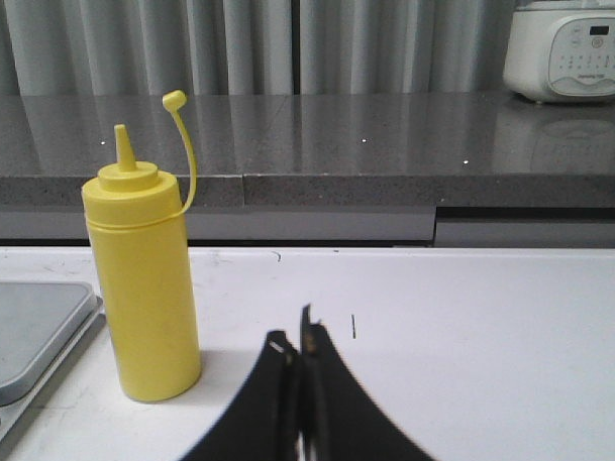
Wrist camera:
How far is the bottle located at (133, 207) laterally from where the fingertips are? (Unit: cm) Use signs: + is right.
-10.2

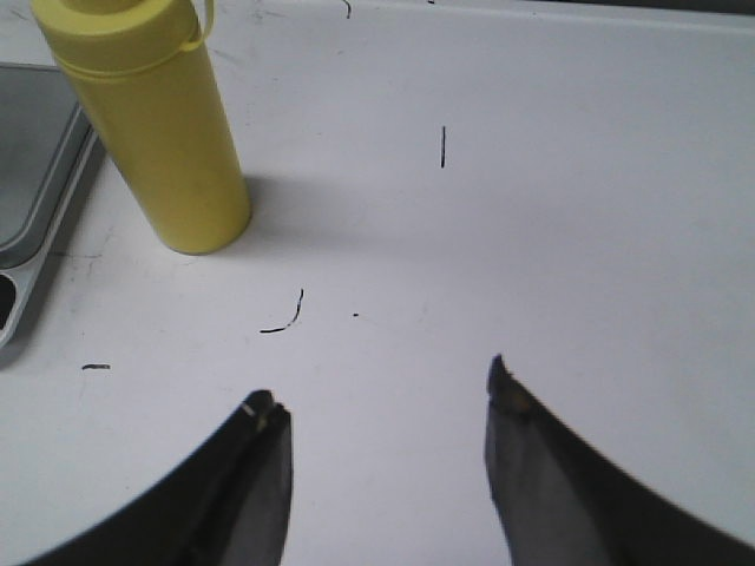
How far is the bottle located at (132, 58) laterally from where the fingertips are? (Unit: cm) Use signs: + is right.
-10.2

